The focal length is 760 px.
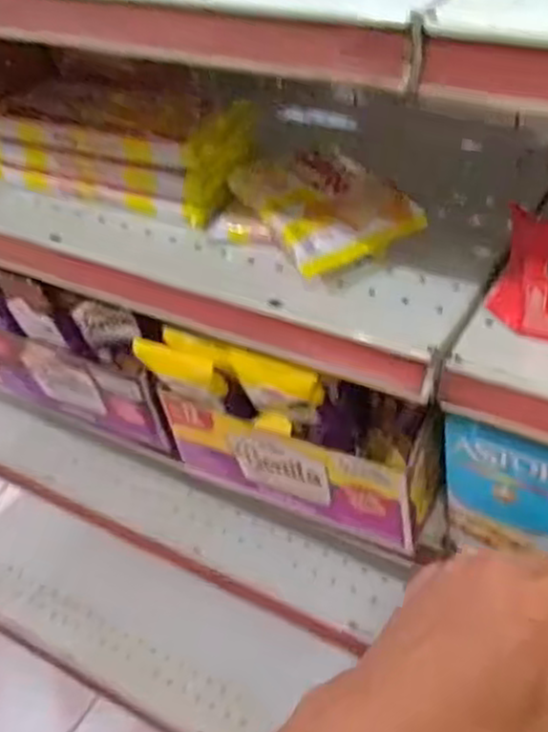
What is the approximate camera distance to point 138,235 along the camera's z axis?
1.941 feet

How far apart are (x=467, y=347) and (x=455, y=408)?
0.126ft

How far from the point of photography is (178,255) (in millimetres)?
569

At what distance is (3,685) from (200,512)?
682 millimetres

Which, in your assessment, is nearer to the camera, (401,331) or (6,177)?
(401,331)

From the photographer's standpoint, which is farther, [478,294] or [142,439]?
[142,439]

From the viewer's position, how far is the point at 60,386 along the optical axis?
2.425 feet

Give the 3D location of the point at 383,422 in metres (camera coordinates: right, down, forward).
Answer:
(0.085, 0.043, 0.586)

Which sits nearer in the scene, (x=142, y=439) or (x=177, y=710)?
(x=142, y=439)

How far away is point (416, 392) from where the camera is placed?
0.468m

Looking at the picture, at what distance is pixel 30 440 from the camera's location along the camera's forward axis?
138.9 centimetres

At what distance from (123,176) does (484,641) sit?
427 millimetres

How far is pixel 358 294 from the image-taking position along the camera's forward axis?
505 millimetres

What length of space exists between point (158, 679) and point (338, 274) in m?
0.808

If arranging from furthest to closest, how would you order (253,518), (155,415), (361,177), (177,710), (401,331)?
(177,710), (253,518), (155,415), (361,177), (401,331)

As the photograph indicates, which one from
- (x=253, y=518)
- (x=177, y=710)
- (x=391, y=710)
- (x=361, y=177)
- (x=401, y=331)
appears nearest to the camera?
(x=391, y=710)

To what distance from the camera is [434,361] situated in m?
0.447

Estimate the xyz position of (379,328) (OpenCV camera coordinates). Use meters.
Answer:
(0.068, -0.025, 0.484)

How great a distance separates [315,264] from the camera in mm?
498

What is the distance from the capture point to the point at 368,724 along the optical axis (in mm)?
309

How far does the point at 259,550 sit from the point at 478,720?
0.616 meters

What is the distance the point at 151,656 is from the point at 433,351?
0.850 meters

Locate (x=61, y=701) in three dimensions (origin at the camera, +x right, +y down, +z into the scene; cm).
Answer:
(-33.0, 53.0, 131.4)
